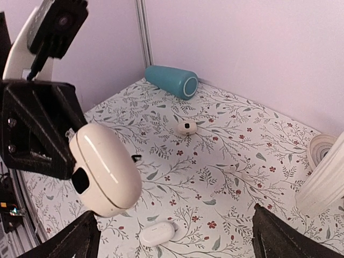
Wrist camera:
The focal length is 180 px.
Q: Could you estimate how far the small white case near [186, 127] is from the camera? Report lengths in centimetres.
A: I'd say 50.3 centimetres.
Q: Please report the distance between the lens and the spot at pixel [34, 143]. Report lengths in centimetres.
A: About 11.3 centimetres.
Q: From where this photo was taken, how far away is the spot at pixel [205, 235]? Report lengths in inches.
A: It's roughly 11.9 inches from the lens.
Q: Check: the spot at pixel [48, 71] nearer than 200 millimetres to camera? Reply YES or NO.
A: YES
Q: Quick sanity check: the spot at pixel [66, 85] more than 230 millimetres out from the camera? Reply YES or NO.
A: NO
